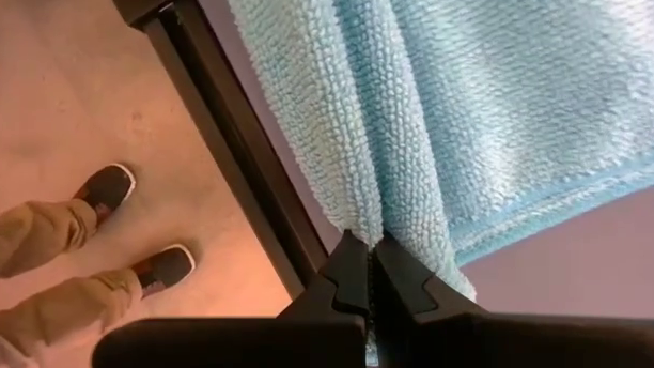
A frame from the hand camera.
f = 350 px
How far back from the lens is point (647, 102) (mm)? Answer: 97 mm.
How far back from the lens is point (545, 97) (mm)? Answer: 102 mm.
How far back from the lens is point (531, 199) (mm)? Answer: 106 mm.
